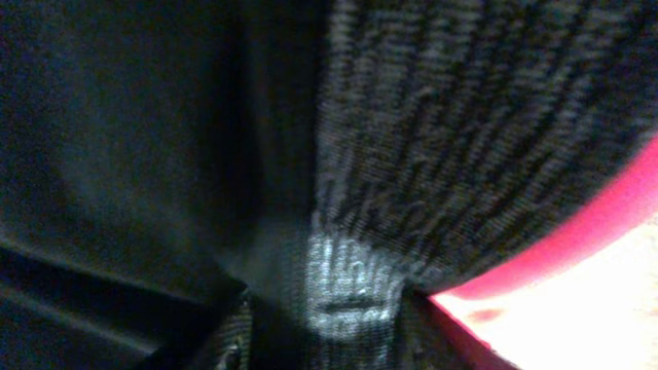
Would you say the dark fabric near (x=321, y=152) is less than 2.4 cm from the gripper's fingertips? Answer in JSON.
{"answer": false}
